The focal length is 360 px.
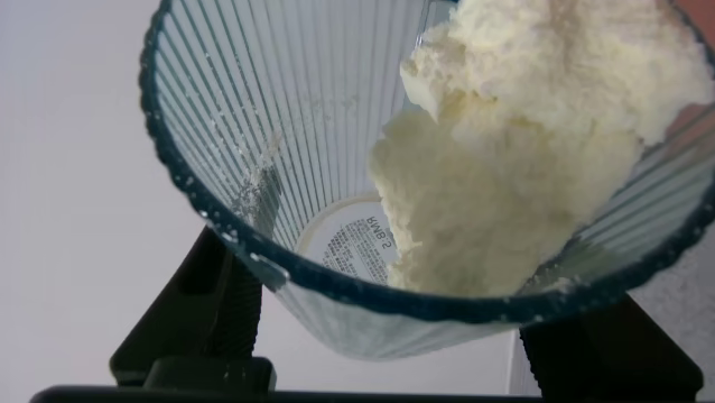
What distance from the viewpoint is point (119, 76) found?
44.1 cm

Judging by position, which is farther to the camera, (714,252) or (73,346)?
(73,346)

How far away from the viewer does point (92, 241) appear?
49.9cm

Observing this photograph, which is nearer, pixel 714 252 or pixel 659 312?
pixel 714 252

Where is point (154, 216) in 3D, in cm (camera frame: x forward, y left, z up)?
(49.3, 28.2, -2.0)

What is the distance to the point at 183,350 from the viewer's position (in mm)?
66

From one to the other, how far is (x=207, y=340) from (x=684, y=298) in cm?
25.8

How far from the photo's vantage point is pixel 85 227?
49.3 centimetres

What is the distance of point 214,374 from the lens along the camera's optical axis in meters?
0.060

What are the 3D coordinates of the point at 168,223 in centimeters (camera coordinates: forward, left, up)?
(49.7, 26.3, -3.1)

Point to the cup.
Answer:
(279, 133)

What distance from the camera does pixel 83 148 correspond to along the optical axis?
1.520 feet

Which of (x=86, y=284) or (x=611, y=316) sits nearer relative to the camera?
(x=611, y=316)

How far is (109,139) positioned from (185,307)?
0.495m

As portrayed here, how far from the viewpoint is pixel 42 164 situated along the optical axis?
18.37 inches

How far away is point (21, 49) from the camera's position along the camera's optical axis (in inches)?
16.75

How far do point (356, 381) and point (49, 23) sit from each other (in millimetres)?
685

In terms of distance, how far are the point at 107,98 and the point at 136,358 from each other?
50.0 cm
